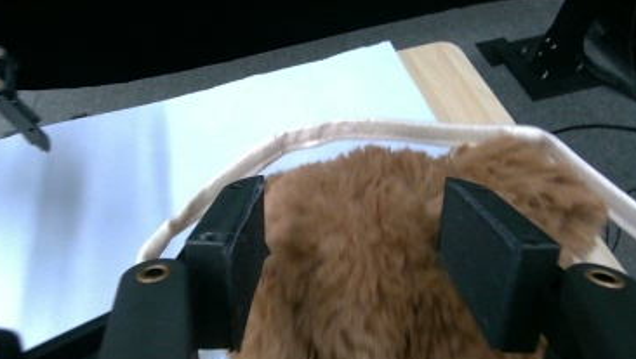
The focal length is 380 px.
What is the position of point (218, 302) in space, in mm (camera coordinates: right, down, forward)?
(-19, 24, 73)

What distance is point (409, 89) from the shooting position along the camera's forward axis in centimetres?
43.8

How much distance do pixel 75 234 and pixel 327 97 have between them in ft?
0.97

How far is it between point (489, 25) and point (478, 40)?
11.3 cm

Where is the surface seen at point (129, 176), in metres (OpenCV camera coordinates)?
(-0.197, -0.004, 0.392)

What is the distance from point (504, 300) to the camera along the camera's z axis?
0.241ft

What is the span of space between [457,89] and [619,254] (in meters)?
0.92

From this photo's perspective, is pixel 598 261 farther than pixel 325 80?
No

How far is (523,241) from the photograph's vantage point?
70 mm

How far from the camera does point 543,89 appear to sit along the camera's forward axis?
4.274 ft

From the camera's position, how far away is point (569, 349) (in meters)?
0.06

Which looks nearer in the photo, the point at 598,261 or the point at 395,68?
the point at 598,261

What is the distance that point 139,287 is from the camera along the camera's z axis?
2.49 inches

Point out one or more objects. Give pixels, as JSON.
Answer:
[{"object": "fur", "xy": [357, 316]}]

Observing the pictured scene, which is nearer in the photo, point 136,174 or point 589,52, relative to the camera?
point 136,174

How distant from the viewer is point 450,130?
1.311ft

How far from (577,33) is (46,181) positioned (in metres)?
1.52

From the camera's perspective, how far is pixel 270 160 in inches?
15.38
